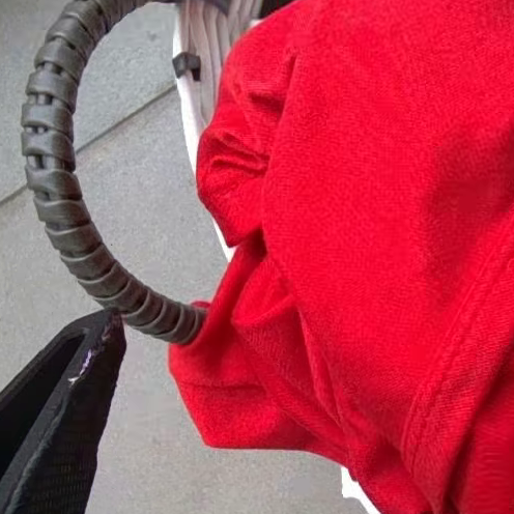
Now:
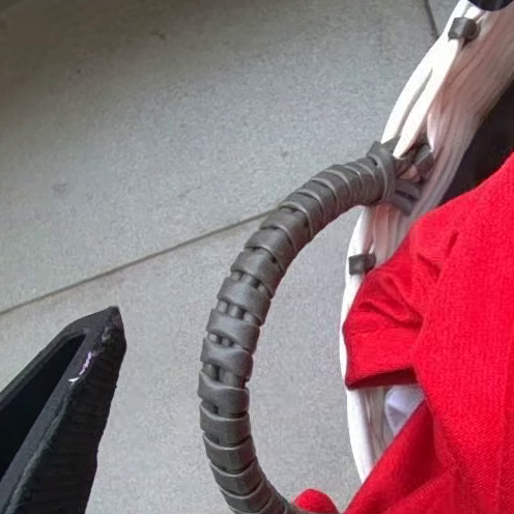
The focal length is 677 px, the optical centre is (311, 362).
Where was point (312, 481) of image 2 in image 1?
hidden
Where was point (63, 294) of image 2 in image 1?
out of view
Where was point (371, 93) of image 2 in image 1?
out of view
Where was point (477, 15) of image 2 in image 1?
out of view
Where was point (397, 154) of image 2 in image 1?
out of view
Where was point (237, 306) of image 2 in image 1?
[47, 97]
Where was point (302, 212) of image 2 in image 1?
[95, 2]
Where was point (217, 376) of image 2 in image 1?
[43, 168]
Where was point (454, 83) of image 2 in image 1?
out of view
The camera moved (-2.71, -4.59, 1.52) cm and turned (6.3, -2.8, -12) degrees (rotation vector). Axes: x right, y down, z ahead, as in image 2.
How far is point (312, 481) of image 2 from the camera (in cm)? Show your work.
Same point in image 1: hidden, so can't triangulate
Depth by eye ≈ 57.7 cm
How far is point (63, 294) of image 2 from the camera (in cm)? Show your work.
Same point in image 1: out of view, so can't triangulate
Depth by eye ≈ 58.9 cm
